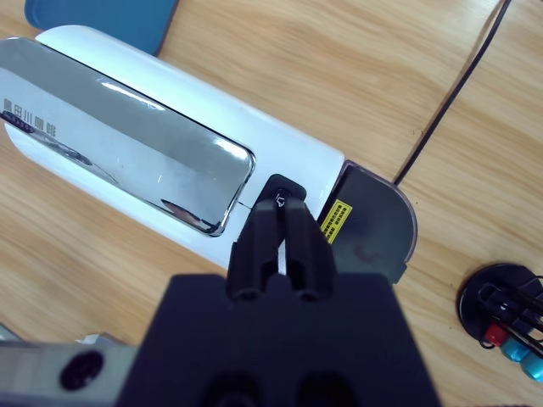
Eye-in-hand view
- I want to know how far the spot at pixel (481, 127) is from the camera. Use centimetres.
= 30.8
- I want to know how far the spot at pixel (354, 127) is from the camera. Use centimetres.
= 32.5
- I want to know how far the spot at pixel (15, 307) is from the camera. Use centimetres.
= 41.5
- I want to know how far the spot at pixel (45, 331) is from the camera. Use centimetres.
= 41.1
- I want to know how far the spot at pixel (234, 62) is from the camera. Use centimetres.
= 33.5
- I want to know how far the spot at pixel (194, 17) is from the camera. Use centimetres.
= 33.5
